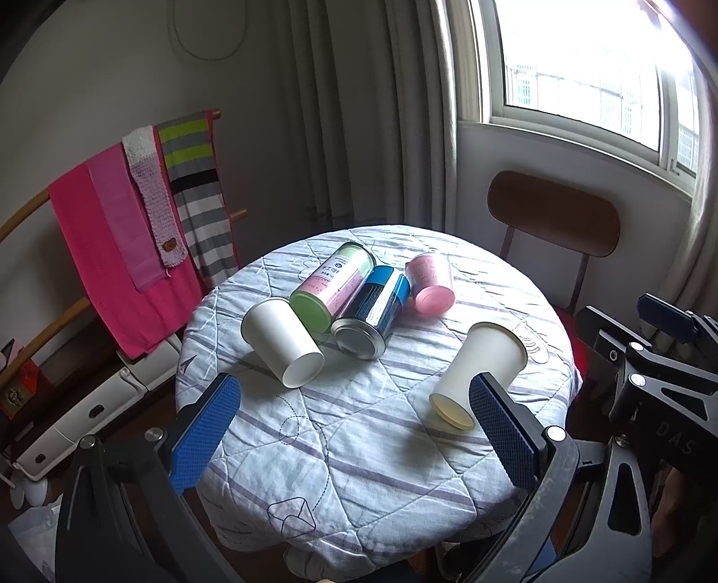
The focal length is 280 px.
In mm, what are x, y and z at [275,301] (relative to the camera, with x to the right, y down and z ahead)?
(-91, 7, 316)

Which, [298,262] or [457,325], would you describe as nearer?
[457,325]

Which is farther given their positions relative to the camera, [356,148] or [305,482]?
[356,148]

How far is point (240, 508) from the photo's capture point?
0.601 ft

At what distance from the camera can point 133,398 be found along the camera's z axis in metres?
0.931

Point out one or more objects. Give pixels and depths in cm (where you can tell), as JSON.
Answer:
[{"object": "blue can", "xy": [372, 311], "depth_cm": 29.8}, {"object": "round table", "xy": [359, 448], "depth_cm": 22.7}, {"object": "white paper cup", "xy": [482, 369]}, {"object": "green-pink can", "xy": [334, 280], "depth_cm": 34.8}, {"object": "pink cup", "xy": [431, 282], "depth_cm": 33.8}]

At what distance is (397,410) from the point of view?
257 millimetres

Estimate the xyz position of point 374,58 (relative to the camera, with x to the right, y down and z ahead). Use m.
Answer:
(0.079, -0.859, 0.724)

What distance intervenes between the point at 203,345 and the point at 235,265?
34.51 inches

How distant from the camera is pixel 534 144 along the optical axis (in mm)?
637

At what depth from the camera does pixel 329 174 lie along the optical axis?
1201 millimetres

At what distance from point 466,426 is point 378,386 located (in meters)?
0.103

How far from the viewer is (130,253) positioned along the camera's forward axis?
780 millimetres

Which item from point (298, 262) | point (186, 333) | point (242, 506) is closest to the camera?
point (242, 506)

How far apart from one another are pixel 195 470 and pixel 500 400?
10.8 cm

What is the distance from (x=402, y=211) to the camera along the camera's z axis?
1074mm

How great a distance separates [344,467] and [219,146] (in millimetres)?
1471

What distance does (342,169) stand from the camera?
1.189 meters
